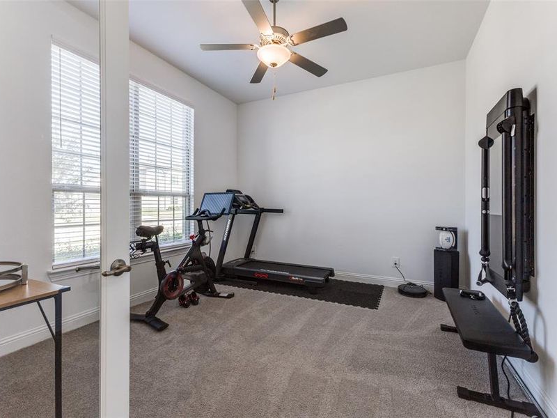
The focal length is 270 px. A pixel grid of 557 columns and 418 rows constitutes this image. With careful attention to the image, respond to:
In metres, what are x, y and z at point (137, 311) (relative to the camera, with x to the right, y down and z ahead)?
(-1.57, 1.13, 2.90)

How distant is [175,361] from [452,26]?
4.10 m

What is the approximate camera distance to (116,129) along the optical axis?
1.07 m

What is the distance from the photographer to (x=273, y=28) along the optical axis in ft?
7.46

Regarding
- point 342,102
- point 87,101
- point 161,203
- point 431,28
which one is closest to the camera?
point 87,101

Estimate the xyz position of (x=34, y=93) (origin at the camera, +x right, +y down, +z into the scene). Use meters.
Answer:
(-1.26, -0.60, 1.33)

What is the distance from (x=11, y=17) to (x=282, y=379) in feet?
8.64

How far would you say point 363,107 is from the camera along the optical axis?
4.06 metres

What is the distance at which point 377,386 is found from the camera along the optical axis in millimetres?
1763

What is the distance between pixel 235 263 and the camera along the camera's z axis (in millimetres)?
4228

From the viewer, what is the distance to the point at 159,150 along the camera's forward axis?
3.48 metres

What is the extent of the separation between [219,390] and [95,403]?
774 mm

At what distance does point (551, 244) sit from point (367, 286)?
2.49 meters

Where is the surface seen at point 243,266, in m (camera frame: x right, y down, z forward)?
(-0.55, 0.89, 4.10)

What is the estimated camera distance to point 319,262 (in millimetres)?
4362

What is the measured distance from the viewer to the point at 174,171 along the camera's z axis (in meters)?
3.70

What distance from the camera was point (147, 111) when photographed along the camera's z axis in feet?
10.8

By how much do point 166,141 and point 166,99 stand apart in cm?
57

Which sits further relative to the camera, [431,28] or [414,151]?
[414,151]

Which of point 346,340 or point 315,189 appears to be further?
point 315,189

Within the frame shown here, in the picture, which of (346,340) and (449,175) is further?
(449,175)

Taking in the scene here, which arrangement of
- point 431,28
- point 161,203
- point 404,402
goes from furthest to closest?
point 161,203 → point 431,28 → point 404,402

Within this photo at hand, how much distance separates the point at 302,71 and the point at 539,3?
249 centimetres
